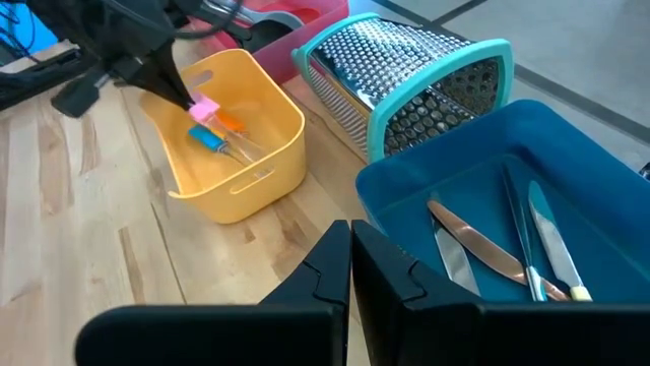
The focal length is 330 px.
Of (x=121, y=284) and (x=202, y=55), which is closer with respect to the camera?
(x=121, y=284)

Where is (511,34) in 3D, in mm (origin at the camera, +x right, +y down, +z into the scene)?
(1042, -820, 1832)

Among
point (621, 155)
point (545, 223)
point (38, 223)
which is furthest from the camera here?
point (621, 155)

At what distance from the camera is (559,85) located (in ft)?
5.093

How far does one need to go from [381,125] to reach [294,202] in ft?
0.463

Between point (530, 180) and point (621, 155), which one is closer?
point (530, 180)

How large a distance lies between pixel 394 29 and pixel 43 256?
46.5cm

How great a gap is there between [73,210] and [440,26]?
210.7cm

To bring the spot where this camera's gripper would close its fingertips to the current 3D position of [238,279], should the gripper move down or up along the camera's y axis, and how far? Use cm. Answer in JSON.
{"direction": "down", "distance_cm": 7.5}

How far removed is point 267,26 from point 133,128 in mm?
252

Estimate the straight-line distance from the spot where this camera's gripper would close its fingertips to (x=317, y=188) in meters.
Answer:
0.255

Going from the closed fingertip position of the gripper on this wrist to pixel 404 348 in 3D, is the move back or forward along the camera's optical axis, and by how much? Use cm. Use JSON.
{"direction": "back", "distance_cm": 4.7}

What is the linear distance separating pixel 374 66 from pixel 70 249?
1.274 feet

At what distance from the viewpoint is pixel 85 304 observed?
330 millimetres

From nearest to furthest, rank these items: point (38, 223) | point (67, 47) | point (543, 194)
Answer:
1. point (543, 194)
2. point (38, 223)
3. point (67, 47)

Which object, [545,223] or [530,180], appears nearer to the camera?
[545,223]

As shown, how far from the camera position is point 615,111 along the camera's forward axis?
1.410 m

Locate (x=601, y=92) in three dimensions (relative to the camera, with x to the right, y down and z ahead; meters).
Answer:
(1.255, -0.404, 1.485)

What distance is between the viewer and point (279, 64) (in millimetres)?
456

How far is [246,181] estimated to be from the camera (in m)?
0.306

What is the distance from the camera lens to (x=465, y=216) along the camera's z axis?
0.312 m

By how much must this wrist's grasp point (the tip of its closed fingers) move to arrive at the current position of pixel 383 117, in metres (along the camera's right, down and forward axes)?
(0.035, -0.068, 0.147)

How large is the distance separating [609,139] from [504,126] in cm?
142.0

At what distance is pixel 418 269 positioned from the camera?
7.2cm

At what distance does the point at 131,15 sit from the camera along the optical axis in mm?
279

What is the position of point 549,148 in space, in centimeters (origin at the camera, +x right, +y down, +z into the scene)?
(20.7, -3.0, 30.2)

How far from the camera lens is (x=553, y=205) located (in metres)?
0.302
